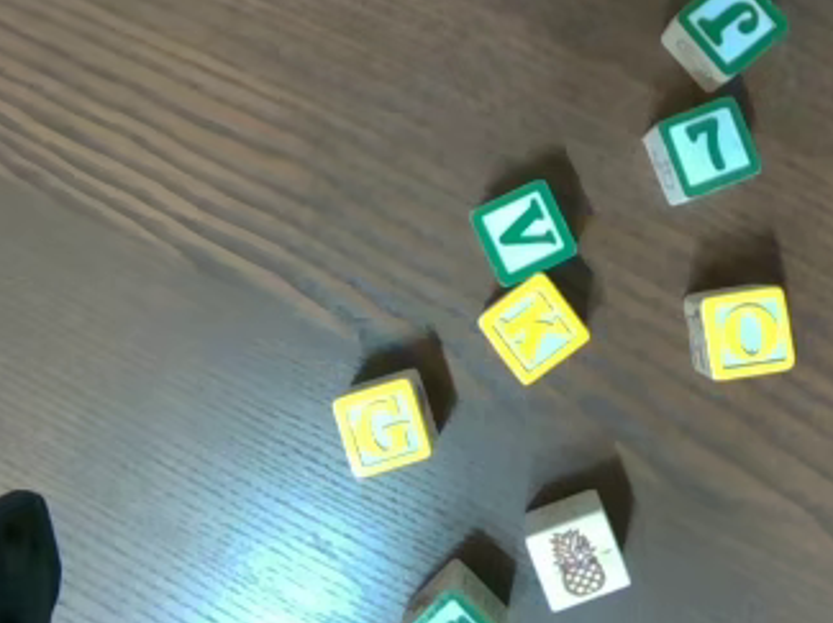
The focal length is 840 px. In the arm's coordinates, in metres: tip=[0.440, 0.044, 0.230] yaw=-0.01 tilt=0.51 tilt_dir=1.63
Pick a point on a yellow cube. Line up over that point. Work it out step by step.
Yellow cube: pixel (536, 334)
Where the gripper would land: (470, 362)
Error right in the picture: about 0.024 m
Error up in the picture: about 0.013 m
Picture right, in the arm's axes = (cos(yaw), sin(yaw)) = (cos(-0.01), sin(-0.01)) = (1.000, -0.010)
Picture up, in the arm's axes = (-sin(yaw), cos(yaw)) = (0.010, 1.000)
Move = error right * picture right + error up * picture up = 0.024 * (1.000, -0.010) + 0.013 * (0.010, 1.000) = (0.024, 0.013) m
Target = tip + move = (0.440, 0.044) + (0.024, 0.013) = (0.464, 0.057) m
Distance to move = sqrt(0.024^2 + 0.013^2) = 0.027 m
Lined up before the move (within 0.02 m)? 0.027 >= 0.02, so no
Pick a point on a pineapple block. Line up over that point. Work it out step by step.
Pineapple block: pixel (572, 542)
Where the gripper would land: (470, 362)
Error right in the picture: about 0.038 m
Error up in the picture: about -0.061 m
Picture right, in the arm's axes = (cos(yaw), sin(yaw)) = (cos(-0.01), sin(-0.01)) = (1.000, -0.010)
Picture up, in the arm's axes = (-sin(yaw), cos(yaw)) = (0.010, 1.000)
Move = error right * picture right + error up * picture up = 0.038 * (1.000, -0.010) + (-0.061) * (0.010, 1.000) = (0.037, -0.061) m
Target = tip + move = (0.440, 0.044) + (0.037, -0.061) = (0.477, -0.017) m
Distance to move = sqrt(0.037^2 + (-0.061)^2) = 0.071 m
Lined up before the move (within 0.02 m)? 0.071 >= 0.02, so no
